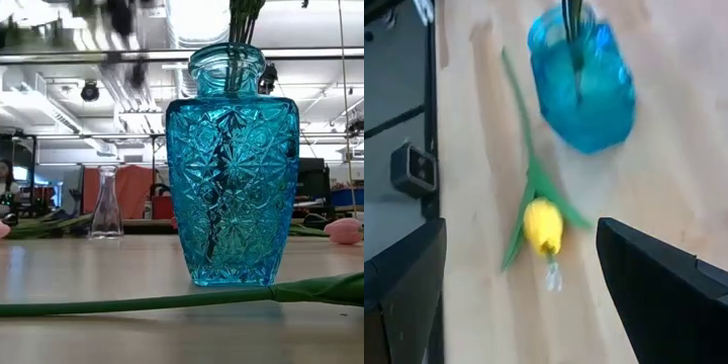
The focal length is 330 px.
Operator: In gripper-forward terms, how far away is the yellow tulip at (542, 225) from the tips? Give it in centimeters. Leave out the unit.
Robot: 14.0
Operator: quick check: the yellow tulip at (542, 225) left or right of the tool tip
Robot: right
